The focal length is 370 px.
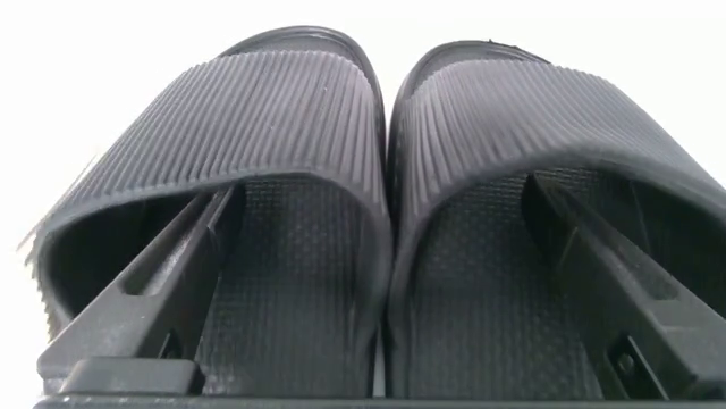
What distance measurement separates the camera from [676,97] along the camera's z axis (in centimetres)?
21.7

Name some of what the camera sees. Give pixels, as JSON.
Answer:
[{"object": "black slippers", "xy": [284, 125]}]

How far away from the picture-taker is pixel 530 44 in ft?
0.614

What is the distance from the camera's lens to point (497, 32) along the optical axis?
7.13 inches

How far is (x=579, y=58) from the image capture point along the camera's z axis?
194 mm

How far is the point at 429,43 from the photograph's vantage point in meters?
0.185

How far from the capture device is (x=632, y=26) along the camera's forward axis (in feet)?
0.605
